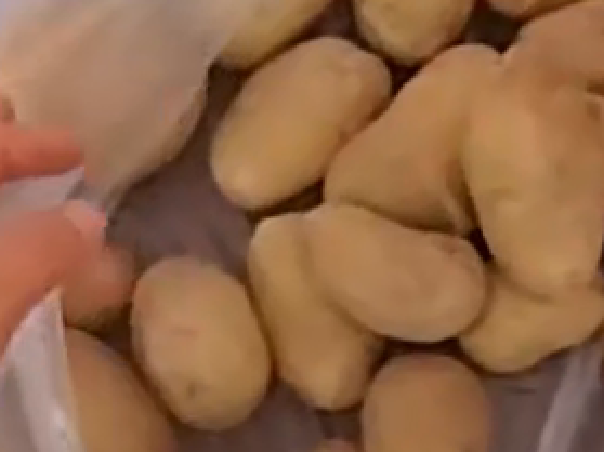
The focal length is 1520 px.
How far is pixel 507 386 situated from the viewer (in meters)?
0.578

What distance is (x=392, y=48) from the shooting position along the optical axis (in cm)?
60.0

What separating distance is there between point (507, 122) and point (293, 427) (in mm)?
155

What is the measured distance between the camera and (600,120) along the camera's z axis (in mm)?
560

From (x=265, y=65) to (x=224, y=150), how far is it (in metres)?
0.038

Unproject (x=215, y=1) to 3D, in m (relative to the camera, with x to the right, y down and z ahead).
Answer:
(-0.030, -0.079, 0.540)

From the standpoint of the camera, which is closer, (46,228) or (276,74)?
(46,228)

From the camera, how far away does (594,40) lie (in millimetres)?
584

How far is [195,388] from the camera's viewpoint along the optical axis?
0.554 metres

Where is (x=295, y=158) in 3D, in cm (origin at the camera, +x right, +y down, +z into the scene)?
(-0.2, -2.6, 59.0)

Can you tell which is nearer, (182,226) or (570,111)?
(570,111)

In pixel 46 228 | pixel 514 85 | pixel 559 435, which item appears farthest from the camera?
pixel 559 435

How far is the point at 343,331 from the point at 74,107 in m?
0.128

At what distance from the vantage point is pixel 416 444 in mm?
541

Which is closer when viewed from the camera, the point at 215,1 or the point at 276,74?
the point at 215,1

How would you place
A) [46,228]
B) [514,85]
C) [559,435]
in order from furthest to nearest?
1. [559,435]
2. [514,85]
3. [46,228]

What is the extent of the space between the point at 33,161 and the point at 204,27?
0.296 feet

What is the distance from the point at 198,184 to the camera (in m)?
0.611

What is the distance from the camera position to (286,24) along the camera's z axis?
1.980ft

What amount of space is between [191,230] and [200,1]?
0.109 m

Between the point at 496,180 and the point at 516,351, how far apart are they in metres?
0.072

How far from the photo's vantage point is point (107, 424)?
0.548m

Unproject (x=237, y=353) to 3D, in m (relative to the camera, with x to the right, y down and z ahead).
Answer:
(-0.024, 0.047, 0.555)
